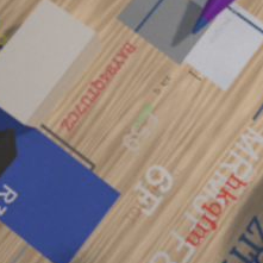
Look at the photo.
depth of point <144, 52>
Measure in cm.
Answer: 22.5cm.
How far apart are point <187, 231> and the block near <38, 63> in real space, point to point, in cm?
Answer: 10.1cm.
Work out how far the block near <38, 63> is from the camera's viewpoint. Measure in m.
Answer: 0.208m.
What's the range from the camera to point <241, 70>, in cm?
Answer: 22.0cm.
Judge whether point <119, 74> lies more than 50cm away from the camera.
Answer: No.
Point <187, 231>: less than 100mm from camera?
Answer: No.
